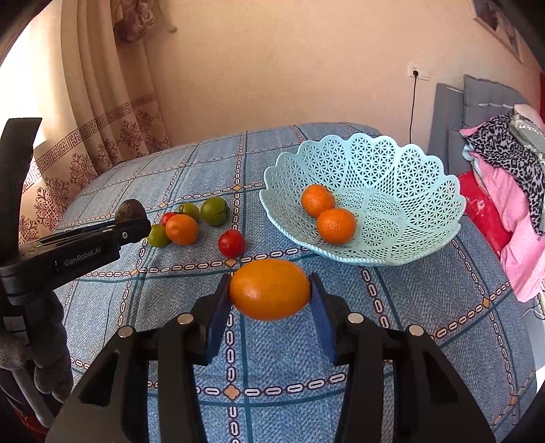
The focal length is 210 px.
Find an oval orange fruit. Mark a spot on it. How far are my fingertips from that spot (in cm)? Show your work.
Where the fingertips would meet: pixel (272, 282), depth ≈ 12.9 cm
Oval orange fruit: pixel (269, 288), depth ≈ 10.0 cm
Ahead = object depth - fingertip depth = 10.0 - 12.9 = -2.9 cm
Right of the fingertips ≈ -0.2 cm
Down from the fingertips ≈ -0.5 cm
Total distance = √(ahead² + right² + down²) = √((-2.9)² + (-0.2)² + (-0.5)²) = 2.9 cm
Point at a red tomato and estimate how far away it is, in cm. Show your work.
Pixel: (231, 243)
Edge pixels: (220, 252), (242, 236)
Span in the image = √((242 - 220)² + (252 - 236)²) = 27 px
Physical span ≈ 2.8 cm
Distance from the camera = focal length × physical span / span in the image = 210 × 2.8 / 27 = 21.8 cm
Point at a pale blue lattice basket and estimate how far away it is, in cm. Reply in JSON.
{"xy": [407, 208], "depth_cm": 21.3}
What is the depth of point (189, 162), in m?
0.402
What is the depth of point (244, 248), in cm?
21.4
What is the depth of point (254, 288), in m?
0.101
